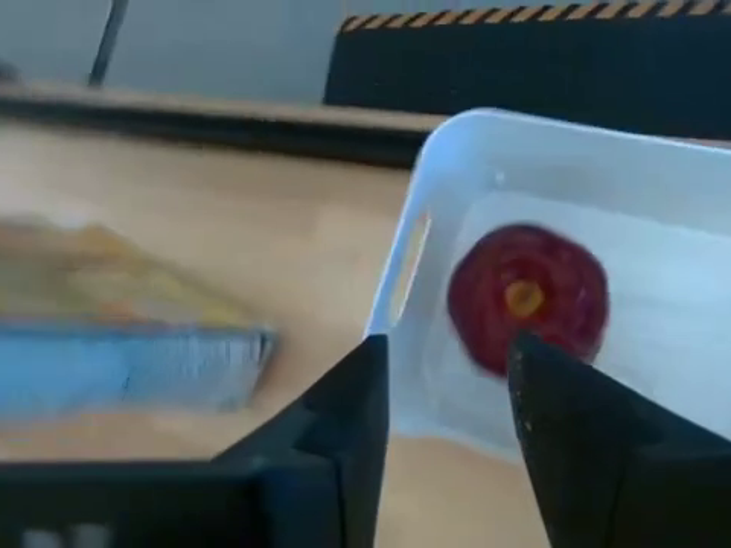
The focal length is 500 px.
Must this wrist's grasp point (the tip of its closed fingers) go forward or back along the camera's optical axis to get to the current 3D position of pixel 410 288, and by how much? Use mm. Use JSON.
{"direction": "forward", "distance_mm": 142}

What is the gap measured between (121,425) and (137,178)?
0.576ft

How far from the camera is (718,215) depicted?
212mm

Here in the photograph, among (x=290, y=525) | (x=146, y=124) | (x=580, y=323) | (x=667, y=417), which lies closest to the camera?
(x=290, y=525)

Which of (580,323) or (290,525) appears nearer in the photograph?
(290,525)

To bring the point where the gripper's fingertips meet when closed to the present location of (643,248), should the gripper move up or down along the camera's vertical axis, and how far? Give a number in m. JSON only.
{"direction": "up", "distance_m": 0.031}

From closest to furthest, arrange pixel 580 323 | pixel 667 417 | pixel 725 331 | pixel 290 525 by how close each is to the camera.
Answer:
pixel 290 525 → pixel 667 417 → pixel 580 323 → pixel 725 331

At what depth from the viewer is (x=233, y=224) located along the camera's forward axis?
1.116 ft

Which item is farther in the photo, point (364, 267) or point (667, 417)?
point (364, 267)

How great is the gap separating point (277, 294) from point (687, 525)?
0.944 ft

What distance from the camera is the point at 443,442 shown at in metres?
0.270

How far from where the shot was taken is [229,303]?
1.061 ft

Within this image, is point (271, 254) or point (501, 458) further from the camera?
point (271, 254)

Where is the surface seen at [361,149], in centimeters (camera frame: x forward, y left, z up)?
(30.1, 0.2, 7.5)

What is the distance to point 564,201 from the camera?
0.263 m

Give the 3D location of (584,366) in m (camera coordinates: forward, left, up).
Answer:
(0.082, -0.037, -0.016)

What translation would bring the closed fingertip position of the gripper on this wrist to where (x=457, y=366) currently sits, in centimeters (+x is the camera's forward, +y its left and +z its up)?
(16.2, -3.4, -3.2)

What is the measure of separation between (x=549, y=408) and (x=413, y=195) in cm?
15.3

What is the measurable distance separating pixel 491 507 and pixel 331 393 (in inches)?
8.72

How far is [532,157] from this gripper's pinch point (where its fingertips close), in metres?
0.146

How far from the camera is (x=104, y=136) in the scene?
15.49 inches

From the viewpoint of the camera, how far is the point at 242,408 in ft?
1.029

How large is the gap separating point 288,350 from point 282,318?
21 millimetres

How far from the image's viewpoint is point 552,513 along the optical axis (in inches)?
3.16

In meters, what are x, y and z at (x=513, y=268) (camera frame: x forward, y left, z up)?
(0.192, -0.059, 0.002)

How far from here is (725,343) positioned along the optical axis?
228 mm

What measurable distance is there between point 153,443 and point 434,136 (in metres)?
0.267
